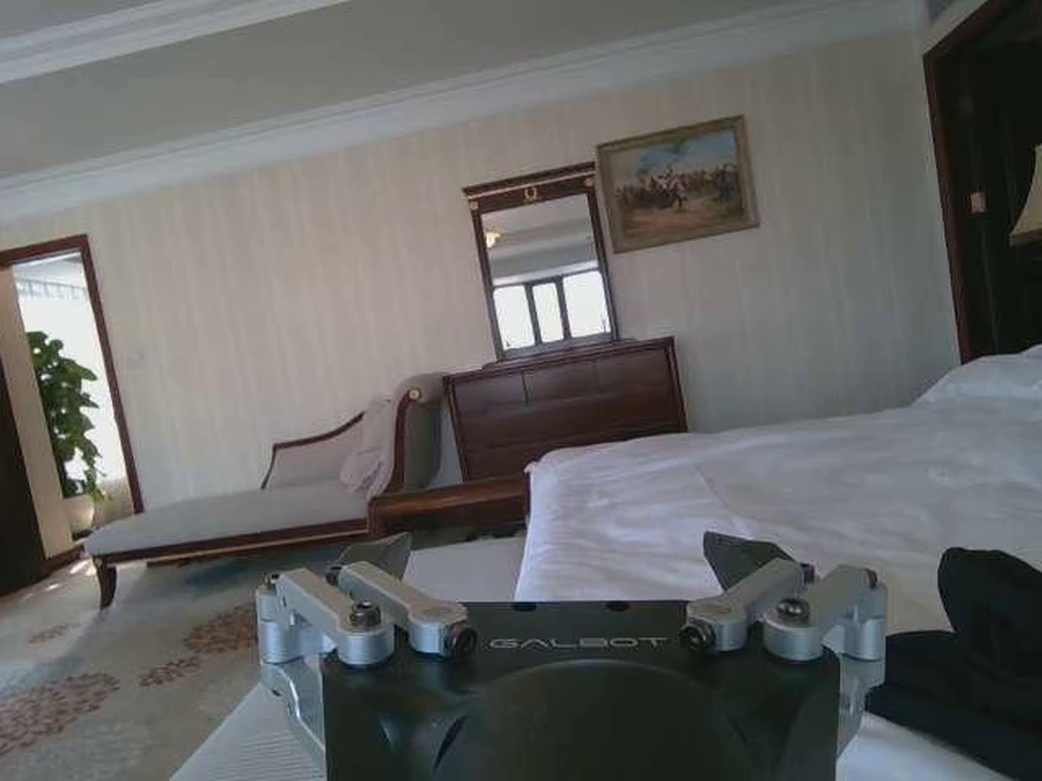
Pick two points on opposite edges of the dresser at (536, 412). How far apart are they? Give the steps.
Physical size ~ 113.4 cm
Edges: (455, 427), (679, 388)
Size in pixels = sqrt((679 - 455)**2 + (427 - 388)**2) = 227 px
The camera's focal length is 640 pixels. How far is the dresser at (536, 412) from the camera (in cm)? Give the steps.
Depth = focal length * physical size / size in pixels = 640 * 113.4 / 227 = 319.7 cm
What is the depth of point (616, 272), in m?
3.587
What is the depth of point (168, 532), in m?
3.212
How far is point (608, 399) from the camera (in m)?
3.172
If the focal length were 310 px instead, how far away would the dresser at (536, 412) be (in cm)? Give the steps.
Depth = focal length * physical size / size in pixels = 310 * 113.4 / 227 = 154.9 cm
